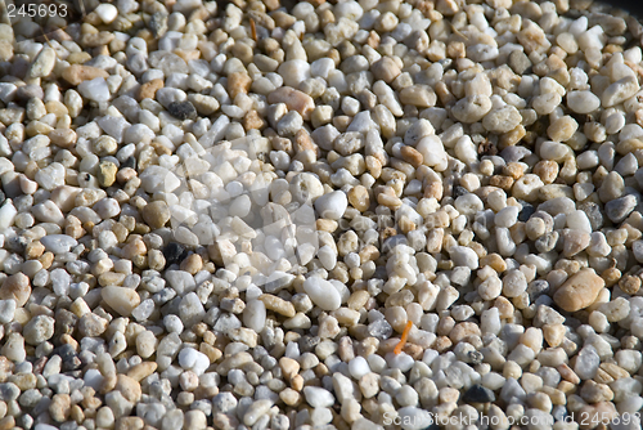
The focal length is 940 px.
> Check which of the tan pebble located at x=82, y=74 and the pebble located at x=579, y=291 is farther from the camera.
the tan pebble
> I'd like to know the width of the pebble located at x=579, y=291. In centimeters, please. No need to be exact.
1 centimeter
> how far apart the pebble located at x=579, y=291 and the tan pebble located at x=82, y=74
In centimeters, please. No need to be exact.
18 centimeters
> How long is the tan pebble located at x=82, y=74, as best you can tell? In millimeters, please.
15 millimeters
